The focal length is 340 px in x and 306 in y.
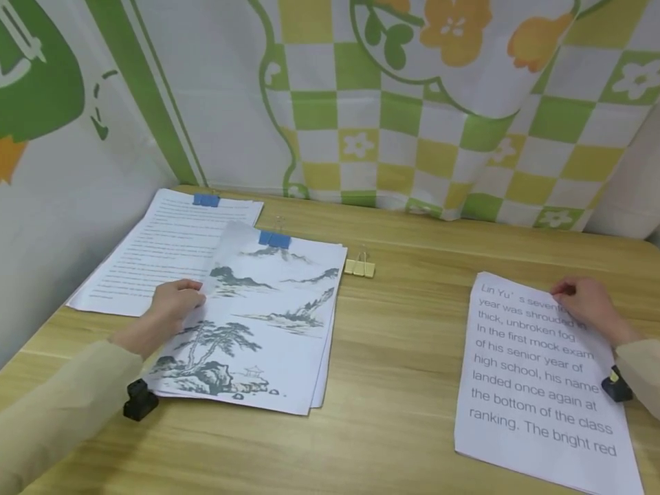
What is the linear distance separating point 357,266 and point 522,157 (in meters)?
0.354

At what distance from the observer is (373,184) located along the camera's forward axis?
2.193ft

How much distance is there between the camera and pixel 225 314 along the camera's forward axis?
512 millimetres

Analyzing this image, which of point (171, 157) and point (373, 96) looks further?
point (171, 157)

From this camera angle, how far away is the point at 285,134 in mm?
605

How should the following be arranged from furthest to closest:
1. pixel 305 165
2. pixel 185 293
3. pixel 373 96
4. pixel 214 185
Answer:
pixel 214 185 → pixel 305 165 → pixel 373 96 → pixel 185 293

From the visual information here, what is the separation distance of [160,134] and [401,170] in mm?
464

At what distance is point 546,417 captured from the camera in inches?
15.95

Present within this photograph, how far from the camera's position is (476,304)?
0.519 m

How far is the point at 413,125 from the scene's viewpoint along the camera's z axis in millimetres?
547

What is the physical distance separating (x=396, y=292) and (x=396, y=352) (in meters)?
0.110

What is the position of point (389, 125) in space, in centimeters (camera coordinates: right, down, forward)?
(10.3, -23.2, 57.0)

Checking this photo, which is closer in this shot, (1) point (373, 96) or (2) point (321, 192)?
(1) point (373, 96)

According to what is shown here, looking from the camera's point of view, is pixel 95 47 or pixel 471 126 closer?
pixel 471 126

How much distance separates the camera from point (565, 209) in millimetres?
591

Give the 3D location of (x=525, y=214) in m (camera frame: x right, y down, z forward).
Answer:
(0.385, -0.072, 0.628)

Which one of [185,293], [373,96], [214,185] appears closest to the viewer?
[185,293]

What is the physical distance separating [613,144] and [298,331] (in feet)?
1.877

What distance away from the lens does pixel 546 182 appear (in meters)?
0.560

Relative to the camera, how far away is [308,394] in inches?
17.20

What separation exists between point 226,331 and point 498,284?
0.434 meters

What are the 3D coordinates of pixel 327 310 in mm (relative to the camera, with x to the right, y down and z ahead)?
(-3, 106, 518)

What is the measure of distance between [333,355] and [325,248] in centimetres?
20.3
